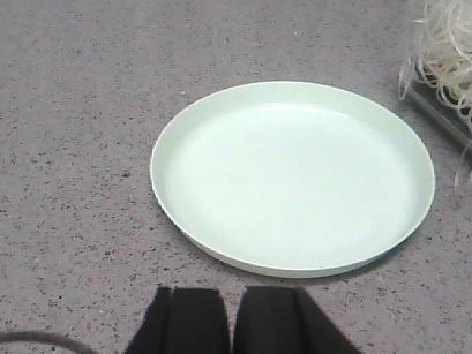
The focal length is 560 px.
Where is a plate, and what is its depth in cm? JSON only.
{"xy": [289, 178], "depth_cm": 38.9}
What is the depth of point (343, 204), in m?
0.370
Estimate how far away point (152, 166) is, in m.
0.366
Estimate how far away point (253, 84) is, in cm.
44.5
